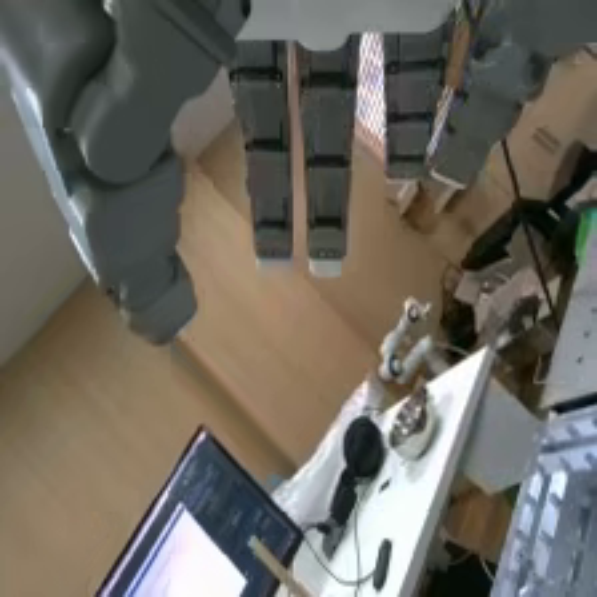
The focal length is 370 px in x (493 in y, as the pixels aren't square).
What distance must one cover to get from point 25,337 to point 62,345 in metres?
0.22

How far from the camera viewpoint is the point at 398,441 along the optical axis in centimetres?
73.2

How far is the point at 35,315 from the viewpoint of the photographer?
244.3 cm

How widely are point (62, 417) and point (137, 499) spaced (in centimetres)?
66.1

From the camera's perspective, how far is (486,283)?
95.19 inches

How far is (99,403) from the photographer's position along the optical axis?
2.49 m

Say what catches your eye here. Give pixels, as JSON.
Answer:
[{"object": "chopstick", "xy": [275, 566]}]

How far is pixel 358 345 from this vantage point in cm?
270.7

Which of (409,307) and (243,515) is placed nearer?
(243,515)

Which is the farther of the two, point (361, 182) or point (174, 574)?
point (361, 182)

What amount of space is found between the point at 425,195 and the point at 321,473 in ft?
8.28

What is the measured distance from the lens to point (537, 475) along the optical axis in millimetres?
320

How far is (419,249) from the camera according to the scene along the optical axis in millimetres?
3282

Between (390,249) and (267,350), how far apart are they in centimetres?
136.2

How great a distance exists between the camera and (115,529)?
2.31m

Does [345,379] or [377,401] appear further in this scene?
[345,379]

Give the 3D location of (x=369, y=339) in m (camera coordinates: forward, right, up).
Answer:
(2.970, 0.542, -0.263)

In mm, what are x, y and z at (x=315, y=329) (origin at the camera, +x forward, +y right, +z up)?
(2690, 99, -179)
